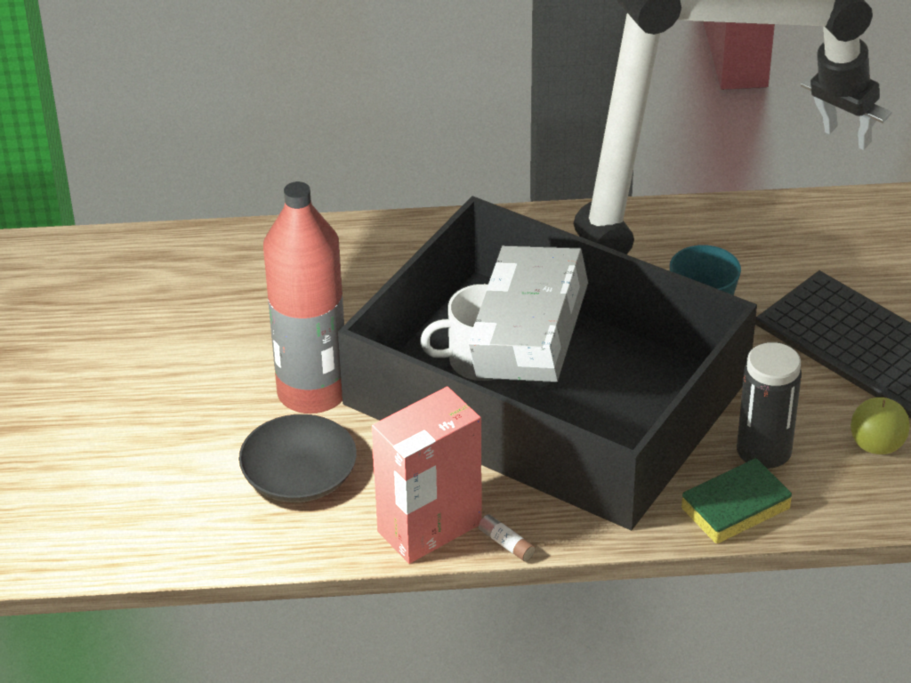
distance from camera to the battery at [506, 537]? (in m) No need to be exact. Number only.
2.5
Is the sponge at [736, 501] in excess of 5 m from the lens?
No.
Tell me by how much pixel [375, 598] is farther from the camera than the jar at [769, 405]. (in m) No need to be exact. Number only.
1.2
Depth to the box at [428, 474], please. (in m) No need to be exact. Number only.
2.4
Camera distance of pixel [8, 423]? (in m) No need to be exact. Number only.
2.7
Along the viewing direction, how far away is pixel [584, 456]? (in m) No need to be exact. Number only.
2.5
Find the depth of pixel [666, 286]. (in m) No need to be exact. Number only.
2.7
